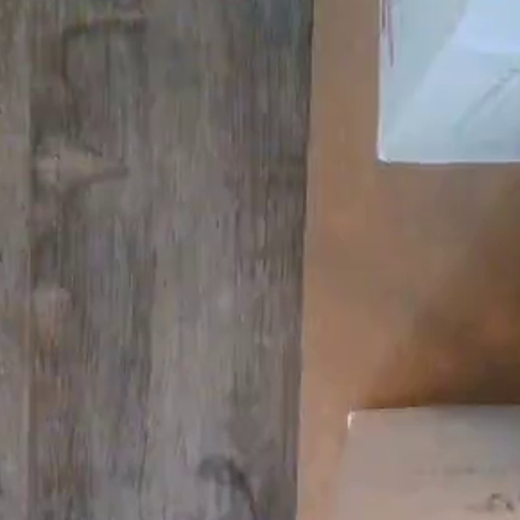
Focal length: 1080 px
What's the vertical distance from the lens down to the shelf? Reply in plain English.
The lens's height over the shelf is 300 mm.
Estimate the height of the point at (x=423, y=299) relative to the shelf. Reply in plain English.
Relative to the shelf, the height of the point at (x=423, y=299) is 0 mm.
